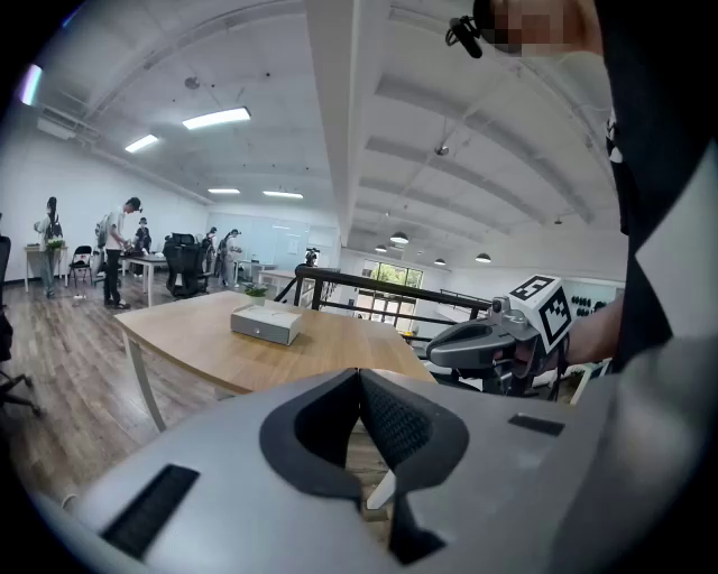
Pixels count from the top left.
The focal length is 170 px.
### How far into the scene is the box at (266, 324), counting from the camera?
56 centimetres

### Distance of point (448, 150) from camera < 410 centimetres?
Yes

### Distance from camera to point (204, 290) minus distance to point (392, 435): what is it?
205 centimetres

